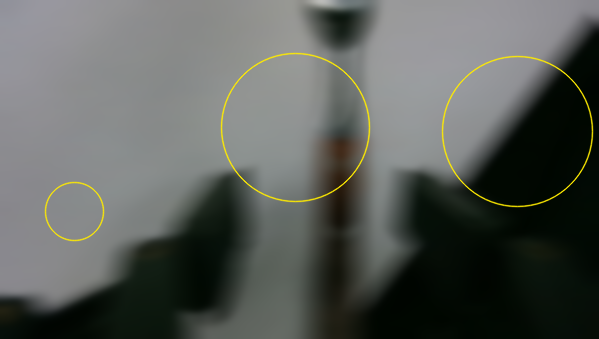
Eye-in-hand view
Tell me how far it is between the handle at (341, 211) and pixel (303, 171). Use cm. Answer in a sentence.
The distance of the handle at (341, 211) from pixel (303, 171) is about 3.2 centimetres.

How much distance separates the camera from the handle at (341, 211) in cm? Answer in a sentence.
In this image, the depth of the handle at (341, 211) is roughly 10.5 centimetres.

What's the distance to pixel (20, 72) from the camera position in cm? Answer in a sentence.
By my estimate, pixel (20, 72) is 12.4 centimetres from the camera.

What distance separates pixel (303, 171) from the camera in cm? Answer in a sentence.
Pixel (303, 171) appears at a camera distance of 13.1 centimetres.

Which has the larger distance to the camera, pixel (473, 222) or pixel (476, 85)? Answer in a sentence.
Between pixel (473, 222) and pixel (476, 85), the greater distance from the camera belongs to pixel (476, 85).

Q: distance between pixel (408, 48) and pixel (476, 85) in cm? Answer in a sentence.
The direct distance between pixel (408, 48) and pixel (476, 85) works out to 3.6 centimetres.

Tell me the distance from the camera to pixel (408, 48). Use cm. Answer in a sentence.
The photo places pixel (408, 48) at a depth of 13.8 centimetres.

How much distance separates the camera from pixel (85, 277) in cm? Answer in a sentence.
Along the camera's viewing axis, pixel (85, 277) is 12.1 centimetres out.

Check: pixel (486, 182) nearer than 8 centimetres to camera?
no

